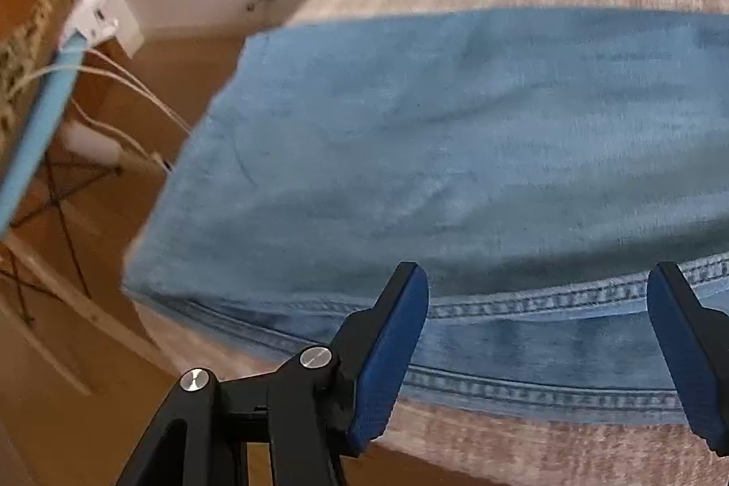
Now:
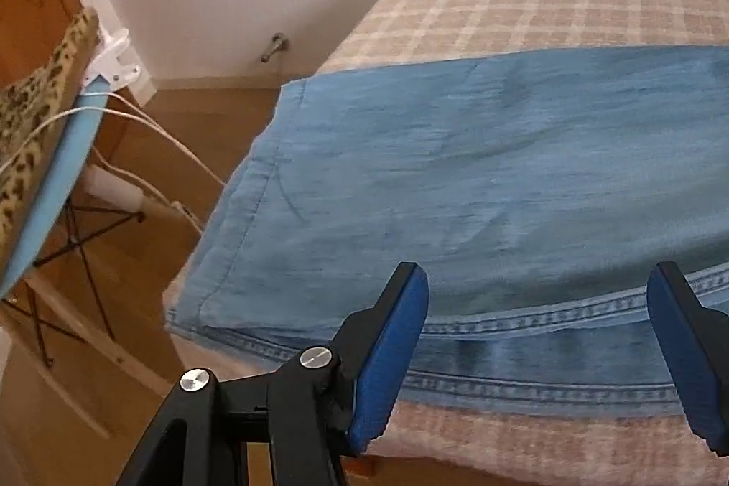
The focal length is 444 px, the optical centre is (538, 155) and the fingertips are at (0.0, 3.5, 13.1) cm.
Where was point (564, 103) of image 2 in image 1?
[530, 65]
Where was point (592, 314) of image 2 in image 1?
[531, 306]
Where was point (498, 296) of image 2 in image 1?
[435, 278]
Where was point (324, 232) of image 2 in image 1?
[272, 197]
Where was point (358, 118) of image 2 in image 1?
[317, 75]
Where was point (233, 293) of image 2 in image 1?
[181, 259]
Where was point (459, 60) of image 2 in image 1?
[426, 15]
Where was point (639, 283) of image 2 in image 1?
[590, 277]
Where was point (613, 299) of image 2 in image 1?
[555, 294]
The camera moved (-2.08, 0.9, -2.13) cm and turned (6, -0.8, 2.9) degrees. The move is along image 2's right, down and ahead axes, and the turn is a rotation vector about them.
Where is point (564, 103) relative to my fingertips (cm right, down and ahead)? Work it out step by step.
Match in image 1: (530, 65)
Lens distortion: small
With the camera's turn undone = (530, 65) rotated by (-6, 0.8, -2.9) degrees = (533, 113)
Shift in x = 533 - 564 = -31 px
Pixels from centre = 533 - 538 = -5 px
Depth = (focal length * move right - pixels from centre * move ahead) / shift = (444 * (-2.08) - (-5) * (-2.13)) / (-31) = (-923.52 - 10.65) / (-31) = -934.17 / (-31) = 30.1 cm
Right of the camera = (x - centre x) * depth / focal length = (564 - 538) * 30.1 / 444 = 1.8 cm
Down from the camera = (y - centre y) * depth / focal length = (103 - 155) * 30.1 / 444 = -3.5 cm
Offset = (right, down, depth) - fingertips = (1.8, -3.5, 30.1) - (0.0, 3.5, 13.1) = (1.8, -7.0, 17.0) cm
Would the fingertips close on that exact spot? no
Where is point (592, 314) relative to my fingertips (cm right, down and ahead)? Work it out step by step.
Match in image 1: (531, 306)
Lens distortion: small
With the camera's turn undone = (531, 306) rotated by (-6, 0.8, -2.9) degrees = (546, 360)
Shift in x = 546 - 592 = -46 px
Pixels from centre = 546 - 538 = 8 px
Depth = (focal length * move right - pixels from centre * move ahead) / shift = (444 * (-2.08) - 8 * (-2.13)) / (-46) = (-923.52 - (-17.04)) / (-46) = -906.48 / (-46) = 19.7 cm
Right of the camera ~ 2.5 cm
Down from the camera ~ 7.4 cm
Offset = (right, down, depth) - fingertips = (2.5, 7.4, 19.7) - (0.0, 3.5, 13.1) = (2.5, 3.9, 6.6) cm
Would the fingertips close on that exact spot? no
